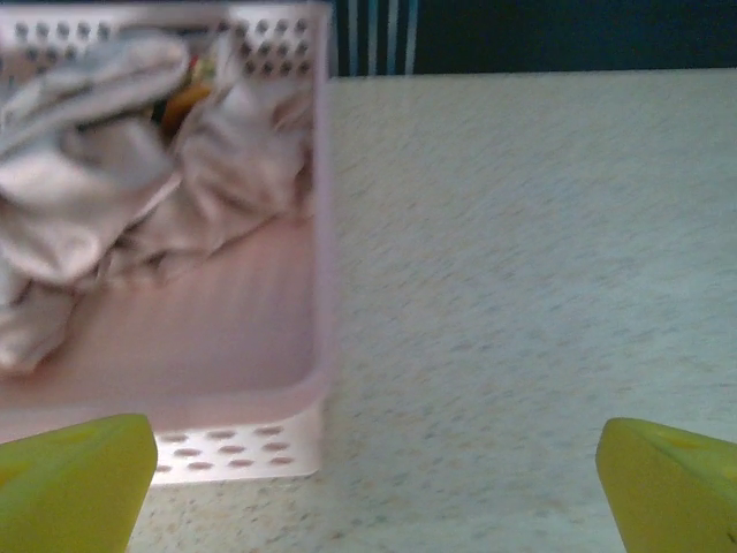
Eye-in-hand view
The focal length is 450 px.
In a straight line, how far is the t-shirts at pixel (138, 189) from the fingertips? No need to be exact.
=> 18 cm.
